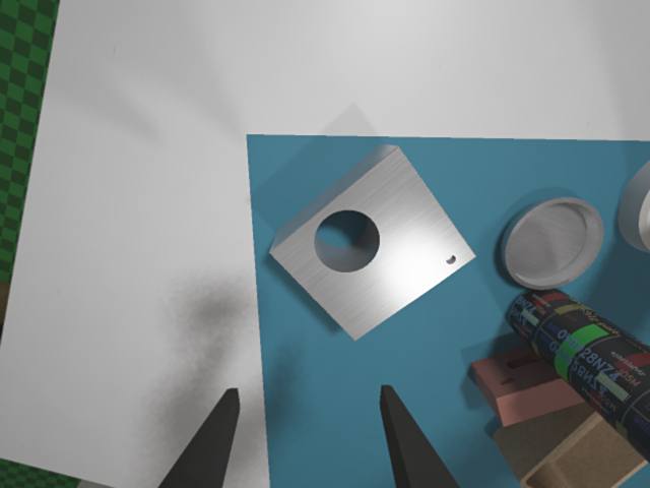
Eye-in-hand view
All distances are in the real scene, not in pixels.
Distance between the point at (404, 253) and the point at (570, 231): 157 mm
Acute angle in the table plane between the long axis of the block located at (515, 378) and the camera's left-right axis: 22 deg
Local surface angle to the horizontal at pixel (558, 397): 0 deg
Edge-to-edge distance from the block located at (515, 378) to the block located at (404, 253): 127 mm
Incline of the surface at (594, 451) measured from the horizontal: 90 deg
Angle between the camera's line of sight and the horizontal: 70 deg
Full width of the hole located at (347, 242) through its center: 43 mm
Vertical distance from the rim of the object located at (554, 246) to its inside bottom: 9 mm
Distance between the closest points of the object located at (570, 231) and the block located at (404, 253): 44 mm
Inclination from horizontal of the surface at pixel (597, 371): 90 deg
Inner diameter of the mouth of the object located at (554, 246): 70 mm
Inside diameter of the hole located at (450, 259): 7 mm
